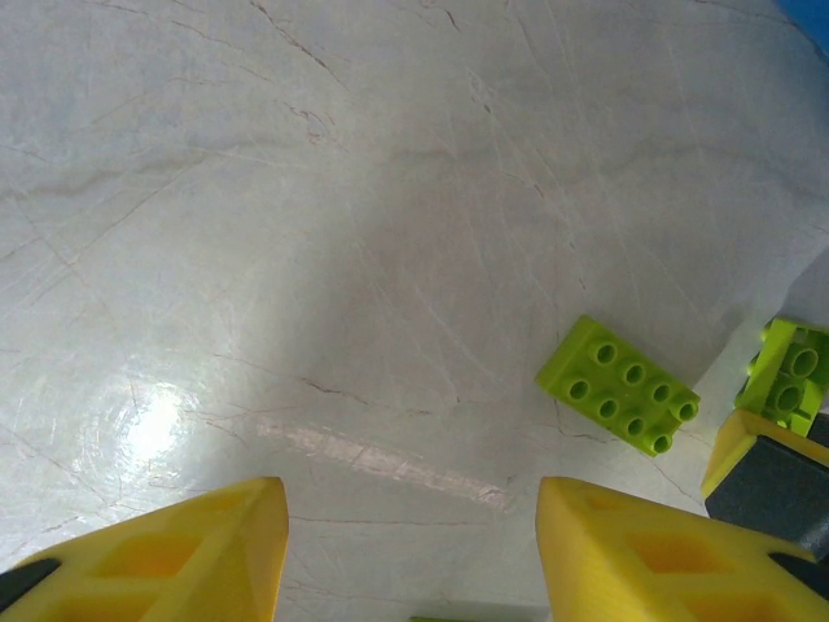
Operator: To make the studs-up lime brick at (597,372) bump the lime-green lego at (786,385) by a sideways shove, should the shove go rightward or leftward, as the camera sees it? Answer in JSON.
Robot: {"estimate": "rightward"}
Operator: To crop this photo so the studs-up lime brick at (597,372) stays in but the lime-green lego at (786,385) is cut off, which side should I trim from, left or right? Answer in JSON.
Robot: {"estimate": "right"}
